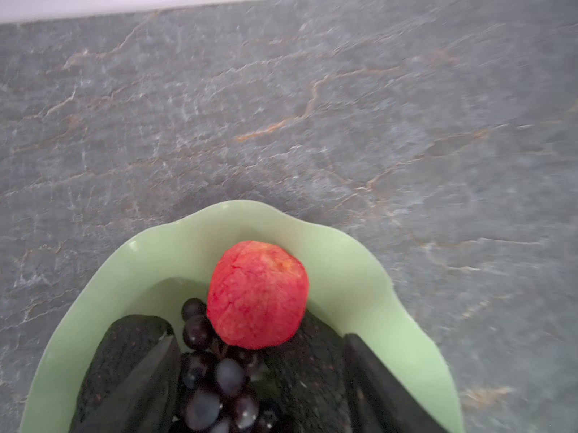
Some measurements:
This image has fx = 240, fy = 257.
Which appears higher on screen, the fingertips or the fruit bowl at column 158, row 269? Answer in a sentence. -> The fruit bowl at column 158, row 269 is higher in the photo.
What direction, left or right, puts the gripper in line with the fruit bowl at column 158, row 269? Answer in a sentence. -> Compared with the jaws, the fruit bowl at column 158, row 269 is off to the left.
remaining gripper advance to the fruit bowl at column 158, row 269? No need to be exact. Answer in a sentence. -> Along where the gripper points, the separation between its tips and the fruit bowl at column 158, row 269 is 7 centimeters.
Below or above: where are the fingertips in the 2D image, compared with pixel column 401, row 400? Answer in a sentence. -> In the 2D image, the fingertips are above pixel column 401, row 400.
